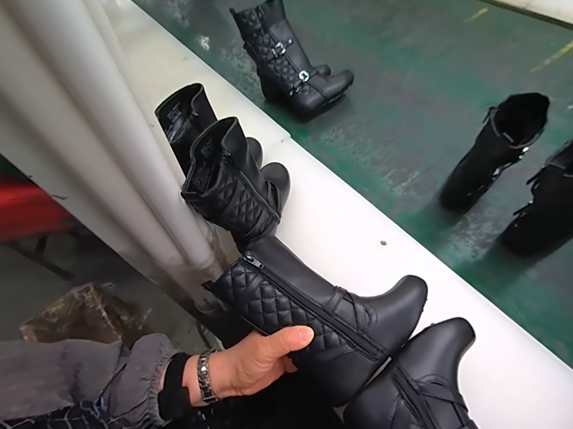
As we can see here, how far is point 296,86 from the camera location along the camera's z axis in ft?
2.11

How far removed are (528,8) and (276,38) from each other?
77.5 centimetres

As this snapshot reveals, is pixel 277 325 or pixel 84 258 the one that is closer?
pixel 277 325

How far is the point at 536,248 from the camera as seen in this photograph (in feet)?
1.50

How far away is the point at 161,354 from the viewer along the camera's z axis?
354mm

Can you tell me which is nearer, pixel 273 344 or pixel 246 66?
pixel 273 344

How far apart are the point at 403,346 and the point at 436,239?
243 mm

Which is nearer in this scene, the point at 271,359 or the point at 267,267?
the point at 271,359

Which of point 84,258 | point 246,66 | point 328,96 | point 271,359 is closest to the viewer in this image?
point 271,359

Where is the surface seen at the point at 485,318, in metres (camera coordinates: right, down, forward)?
(0.265, 0.139, 0.397)

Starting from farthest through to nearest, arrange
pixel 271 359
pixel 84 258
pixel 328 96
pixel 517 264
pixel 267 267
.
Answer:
pixel 84 258
pixel 328 96
pixel 517 264
pixel 267 267
pixel 271 359

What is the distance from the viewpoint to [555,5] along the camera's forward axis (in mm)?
832

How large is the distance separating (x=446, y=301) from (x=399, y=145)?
33.9cm

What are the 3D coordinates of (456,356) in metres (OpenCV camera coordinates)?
(0.173, 0.145, 0.303)

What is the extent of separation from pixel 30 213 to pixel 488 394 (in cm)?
126.7

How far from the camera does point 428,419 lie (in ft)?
0.88

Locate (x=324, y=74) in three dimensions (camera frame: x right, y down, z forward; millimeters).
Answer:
(90, -332, 705)

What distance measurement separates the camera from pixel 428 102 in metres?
0.71

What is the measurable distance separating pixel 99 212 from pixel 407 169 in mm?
519

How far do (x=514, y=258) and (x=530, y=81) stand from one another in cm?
50.9

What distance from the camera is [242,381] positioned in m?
0.31

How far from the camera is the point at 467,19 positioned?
0.89 meters

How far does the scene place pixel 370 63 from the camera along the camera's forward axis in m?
0.79
